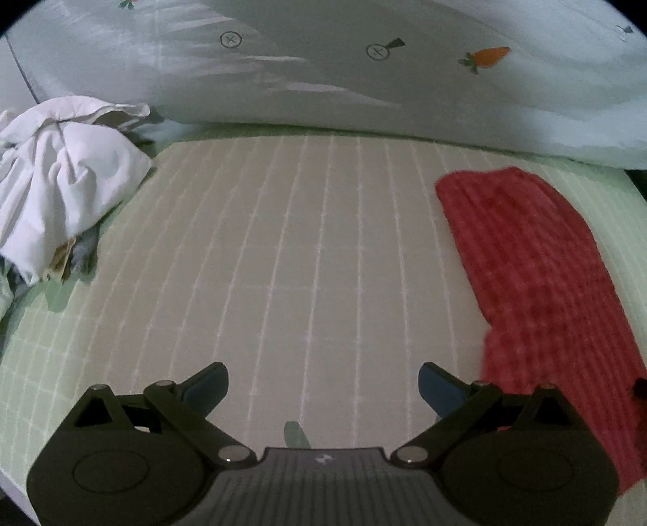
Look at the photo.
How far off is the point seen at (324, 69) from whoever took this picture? 33.2 centimetres
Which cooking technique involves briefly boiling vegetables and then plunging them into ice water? Blanching.
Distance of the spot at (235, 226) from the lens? 31.7 centimetres
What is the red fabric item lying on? The pale grid-patterned sheet.
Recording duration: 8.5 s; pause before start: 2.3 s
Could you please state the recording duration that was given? The recording duration given was 8.5 s.
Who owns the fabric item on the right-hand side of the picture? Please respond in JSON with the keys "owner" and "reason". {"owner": null, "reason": "The photo does not show who owns the item."}
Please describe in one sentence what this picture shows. A dark gripper is positioned above a pale surface with a grid pattern, with a red checked fabric item on the right, a bunched white cloth on the left, and a whitish material printed with carrots and buttons along the top.
